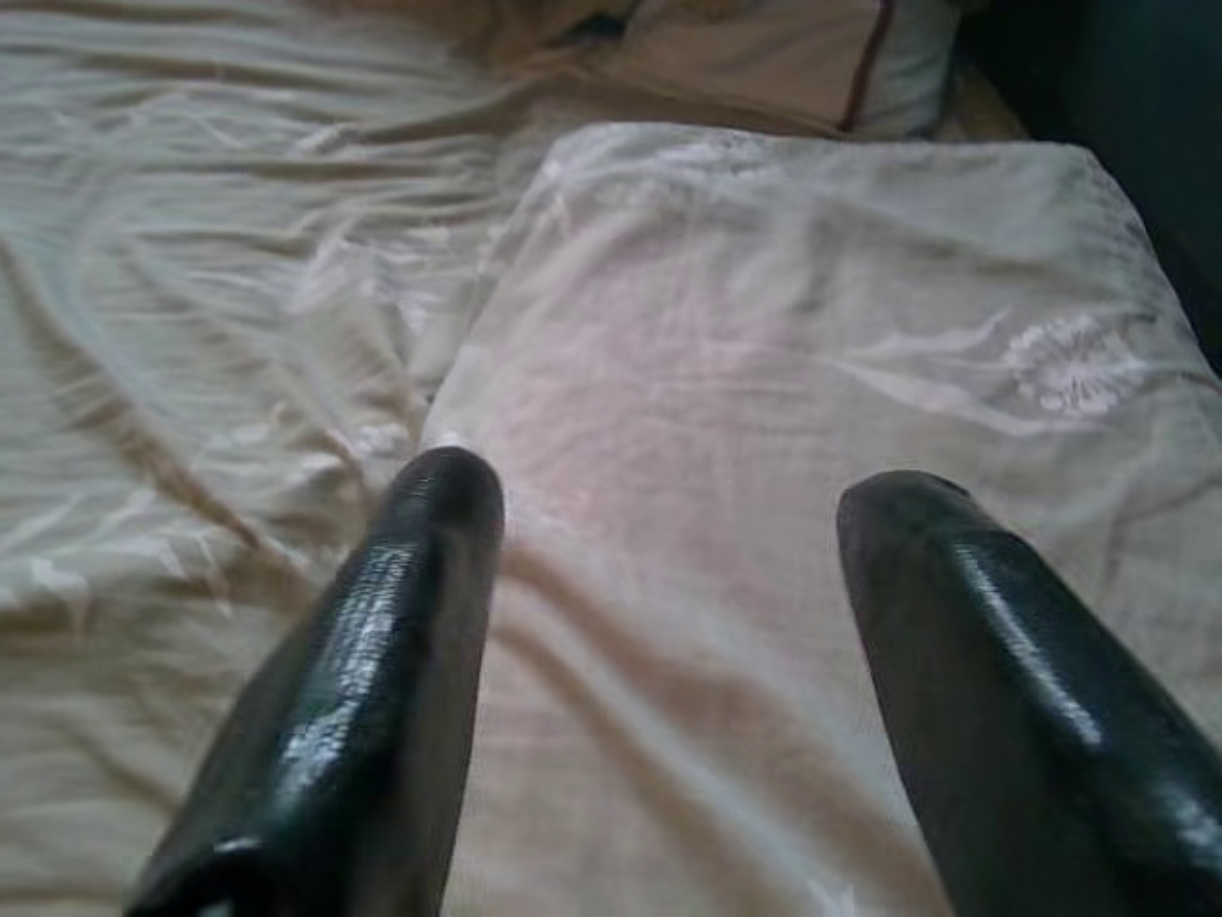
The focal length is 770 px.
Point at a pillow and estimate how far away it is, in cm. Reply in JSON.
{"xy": [842, 65], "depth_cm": 64.8}
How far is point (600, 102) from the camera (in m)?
0.642
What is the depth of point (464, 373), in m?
0.356
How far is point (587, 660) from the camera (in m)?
0.246
